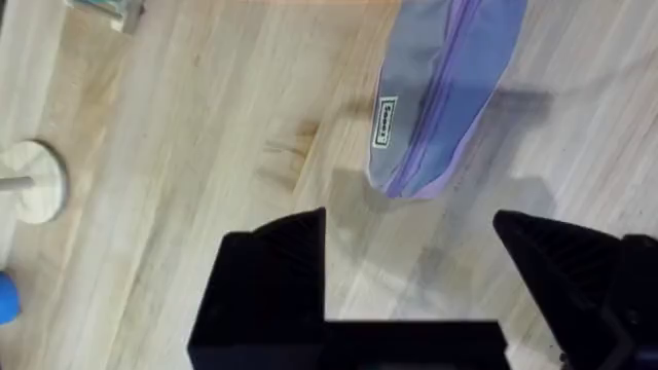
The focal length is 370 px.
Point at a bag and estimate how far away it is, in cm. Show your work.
Pixel: (442, 94)
Endpoints: (379, 76), (486, 106)
Span in pixels = sqrt((486 - 379)**2 + (106 - 76)**2) = 111 px
True span ~ 8.1 cm
Depth = focal length * true span / span in pixels = 370 * 8.1 / 111 = 27.0 cm
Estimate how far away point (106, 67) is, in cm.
41.2
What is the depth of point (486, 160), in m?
0.326
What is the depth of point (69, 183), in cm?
44.3
